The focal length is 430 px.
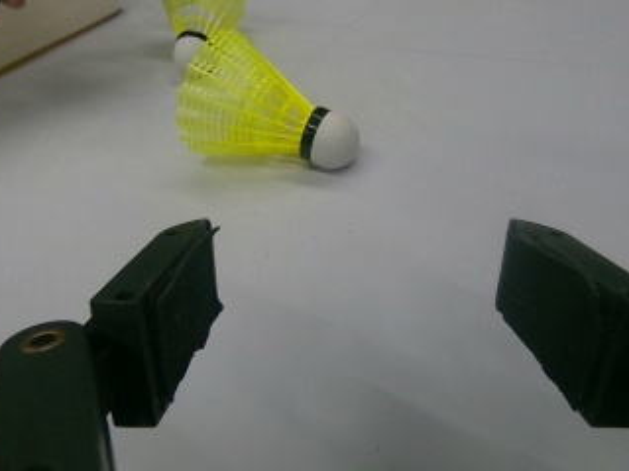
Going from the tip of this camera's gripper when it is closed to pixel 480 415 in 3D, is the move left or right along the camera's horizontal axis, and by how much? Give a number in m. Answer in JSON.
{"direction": "right", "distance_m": 0.036}

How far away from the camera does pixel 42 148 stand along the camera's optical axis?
0.267 meters

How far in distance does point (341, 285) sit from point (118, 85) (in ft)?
0.838

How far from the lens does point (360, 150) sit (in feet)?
0.714

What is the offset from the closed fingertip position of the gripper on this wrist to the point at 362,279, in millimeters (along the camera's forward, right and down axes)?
(48, 7, 10)

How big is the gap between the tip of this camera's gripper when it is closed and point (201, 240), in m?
0.042

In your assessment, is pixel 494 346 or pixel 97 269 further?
pixel 97 269

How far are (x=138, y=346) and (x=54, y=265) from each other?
0.152 m

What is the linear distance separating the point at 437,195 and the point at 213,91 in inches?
4.34

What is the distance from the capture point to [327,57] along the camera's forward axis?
11.79 inches

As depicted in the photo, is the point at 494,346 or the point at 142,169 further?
the point at 142,169

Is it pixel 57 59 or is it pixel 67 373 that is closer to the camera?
pixel 67 373

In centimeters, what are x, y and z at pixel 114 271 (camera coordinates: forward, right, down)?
(18.1, -8.4, 1.5)

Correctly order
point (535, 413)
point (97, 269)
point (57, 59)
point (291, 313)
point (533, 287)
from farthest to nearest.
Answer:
point (57, 59) > point (97, 269) > point (291, 313) > point (535, 413) > point (533, 287)

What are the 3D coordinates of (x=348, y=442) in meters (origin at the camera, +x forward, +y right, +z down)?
(0.121, 0.010, 0.059)

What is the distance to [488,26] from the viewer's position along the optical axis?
11.82 inches

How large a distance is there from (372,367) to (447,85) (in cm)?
18.5

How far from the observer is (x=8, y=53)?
365 millimetres

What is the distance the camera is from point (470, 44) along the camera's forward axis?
0.285 metres

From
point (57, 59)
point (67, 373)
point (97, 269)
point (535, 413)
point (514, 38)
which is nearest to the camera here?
point (67, 373)

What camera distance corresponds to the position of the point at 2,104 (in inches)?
12.62

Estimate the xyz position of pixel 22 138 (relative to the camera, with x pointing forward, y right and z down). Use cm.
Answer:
(28.0, -19.0, -6.3)

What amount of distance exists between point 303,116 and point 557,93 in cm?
14.3

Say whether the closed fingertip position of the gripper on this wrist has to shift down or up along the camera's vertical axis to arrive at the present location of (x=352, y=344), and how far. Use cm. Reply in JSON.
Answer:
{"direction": "down", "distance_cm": 3.0}

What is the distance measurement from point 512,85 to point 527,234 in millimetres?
189

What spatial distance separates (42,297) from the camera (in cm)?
17.9

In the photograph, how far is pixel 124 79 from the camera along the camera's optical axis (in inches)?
12.72
